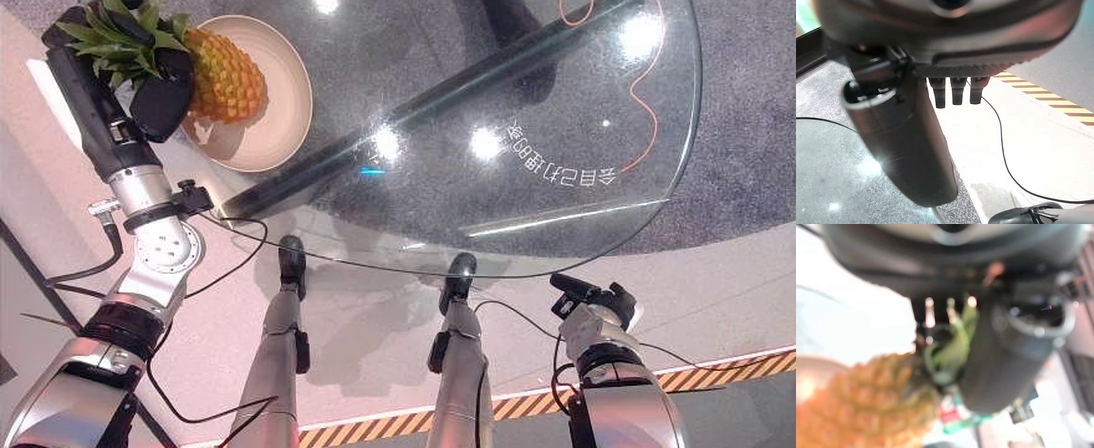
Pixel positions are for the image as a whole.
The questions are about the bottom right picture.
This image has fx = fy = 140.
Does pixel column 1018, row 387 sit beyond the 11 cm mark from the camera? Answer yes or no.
no
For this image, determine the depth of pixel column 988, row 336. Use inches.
Maybe 2.2 in.
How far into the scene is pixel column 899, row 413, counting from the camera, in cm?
Estimated at 9.5 cm.
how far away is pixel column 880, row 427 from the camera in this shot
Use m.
0.090 m or so.
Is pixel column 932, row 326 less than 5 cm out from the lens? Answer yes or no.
no
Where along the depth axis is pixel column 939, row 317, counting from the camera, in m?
I'd estimate 0.101 m.
